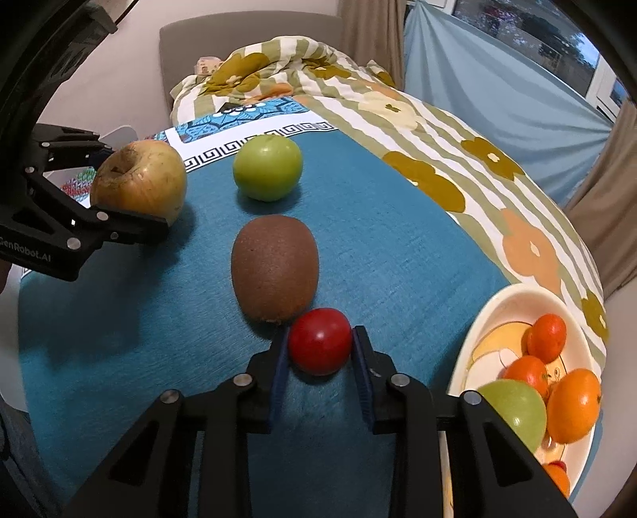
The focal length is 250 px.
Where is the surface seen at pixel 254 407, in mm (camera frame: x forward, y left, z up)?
(67, 20, -42)

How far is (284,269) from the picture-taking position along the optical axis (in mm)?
115

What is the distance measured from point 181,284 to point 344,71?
1.29 meters

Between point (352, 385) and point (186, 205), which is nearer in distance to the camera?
point (352, 385)

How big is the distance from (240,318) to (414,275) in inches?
4.65

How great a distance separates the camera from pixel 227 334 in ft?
0.42

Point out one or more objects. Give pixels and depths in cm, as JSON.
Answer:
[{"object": "small red tomato", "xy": [320, 341], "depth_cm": 10.4}, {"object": "brown kiwi", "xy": [274, 267], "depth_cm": 11.5}, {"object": "cream bowl", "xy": [493, 315], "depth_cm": 12.0}]

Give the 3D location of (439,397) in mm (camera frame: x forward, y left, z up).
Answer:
(71, -43, -44)

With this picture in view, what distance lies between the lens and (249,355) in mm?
123

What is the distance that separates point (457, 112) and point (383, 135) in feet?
2.76

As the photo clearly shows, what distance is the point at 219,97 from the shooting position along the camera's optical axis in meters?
0.68

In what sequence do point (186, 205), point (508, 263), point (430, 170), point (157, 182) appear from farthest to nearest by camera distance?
point (430, 170), point (508, 263), point (186, 205), point (157, 182)

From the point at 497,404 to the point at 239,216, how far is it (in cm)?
19.7

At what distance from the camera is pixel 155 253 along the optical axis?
0.487 ft

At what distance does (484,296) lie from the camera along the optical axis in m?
0.16

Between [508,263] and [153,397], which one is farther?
[508,263]

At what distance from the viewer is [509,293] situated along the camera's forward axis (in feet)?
0.40

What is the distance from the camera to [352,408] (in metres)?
0.11
